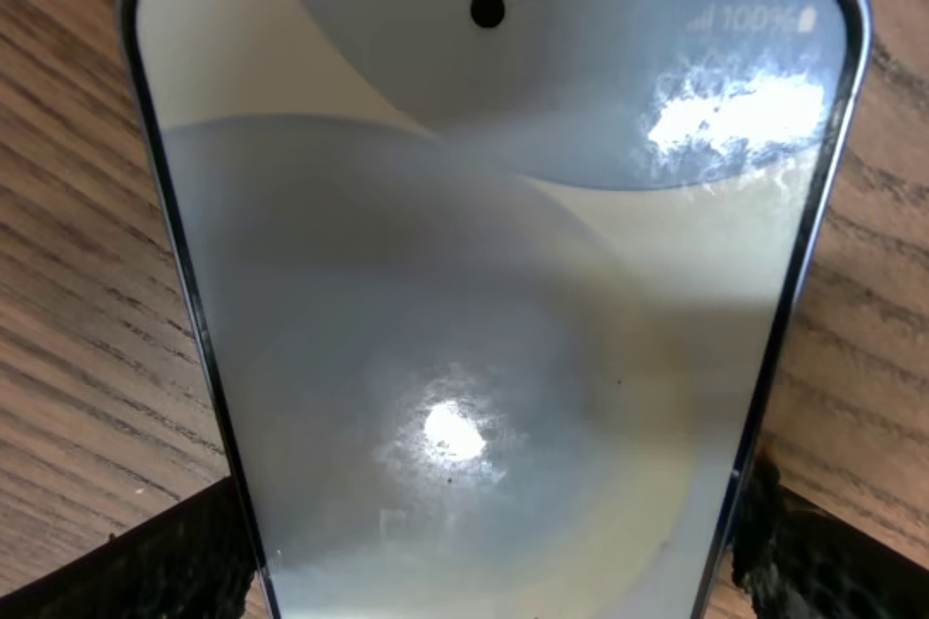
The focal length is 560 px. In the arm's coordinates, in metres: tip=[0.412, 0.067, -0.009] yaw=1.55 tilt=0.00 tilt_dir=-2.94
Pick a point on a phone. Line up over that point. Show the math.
Phone: at (491, 294)
Spot straight below the gripper: (501, 507)
Gap right in the picture ≈ -0.002 m
Gap up in the picture ≈ 0.041 m
Picture right, in the arm's axes = (cos(yaw), sin(yaw)) = (cos(1.55), sin(1.55)) = (0.021, 1.000)
Picture up, in the arm's axes = (-sin(yaw), cos(yaw)) = (-1.000, 0.021)
Move = gap right * picture right + gap up * picture up = -0.002 * (0.021, 1.000) + 0.041 * (-1.000, 0.021) = (-0.041, -0.001) m
Goal = tip + move = (0.412, 0.067) + (-0.041, -0.001) = (0.371, 0.066) m
Distance to move = sqrt((-0.041)^2 + (-0.001)^2) = 0.041 m
Lined up before moving (within 0.02 m)? 0.041 >= 0.02, so no
